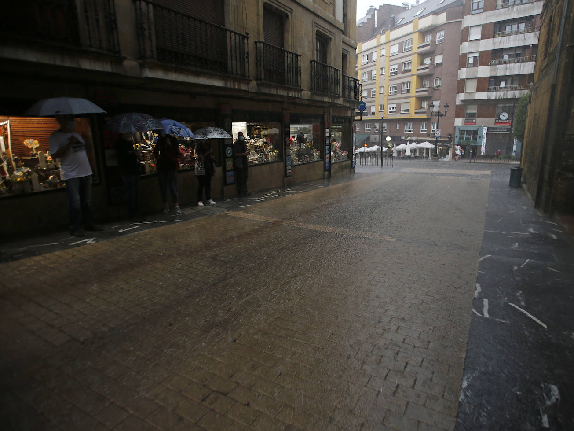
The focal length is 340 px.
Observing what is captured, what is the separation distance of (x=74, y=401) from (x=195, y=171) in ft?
24.4

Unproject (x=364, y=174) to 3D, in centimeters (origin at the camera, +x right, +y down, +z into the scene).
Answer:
(431, -226, 1909)

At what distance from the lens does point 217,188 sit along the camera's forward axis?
10791mm

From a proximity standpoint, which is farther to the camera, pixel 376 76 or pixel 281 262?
pixel 376 76

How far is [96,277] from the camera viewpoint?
15.6 feet

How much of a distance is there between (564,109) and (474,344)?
314 inches

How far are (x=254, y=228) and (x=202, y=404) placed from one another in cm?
498

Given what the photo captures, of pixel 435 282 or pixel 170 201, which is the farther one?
pixel 170 201

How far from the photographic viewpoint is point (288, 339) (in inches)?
133

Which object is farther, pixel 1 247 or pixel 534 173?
pixel 534 173

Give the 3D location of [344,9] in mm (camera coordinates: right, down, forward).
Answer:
(3062, -10903, 18308)

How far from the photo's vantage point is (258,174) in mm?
12614

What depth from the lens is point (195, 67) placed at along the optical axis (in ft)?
29.9

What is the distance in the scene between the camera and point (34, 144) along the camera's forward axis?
21.7 feet

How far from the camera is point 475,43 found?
38.4 m

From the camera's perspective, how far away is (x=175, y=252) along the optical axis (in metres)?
5.85

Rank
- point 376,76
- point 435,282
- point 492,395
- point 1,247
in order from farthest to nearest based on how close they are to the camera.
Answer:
point 376,76 → point 1,247 → point 435,282 → point 492,395

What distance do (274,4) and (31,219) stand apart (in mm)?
10687

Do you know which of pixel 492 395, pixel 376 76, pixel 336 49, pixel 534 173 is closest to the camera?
pixel 492 395

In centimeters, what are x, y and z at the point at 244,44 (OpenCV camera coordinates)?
(-134, -543, 1093)

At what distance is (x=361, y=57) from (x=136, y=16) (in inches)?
2169

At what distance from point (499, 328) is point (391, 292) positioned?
3.96 ft

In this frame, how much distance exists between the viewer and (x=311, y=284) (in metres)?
4.64
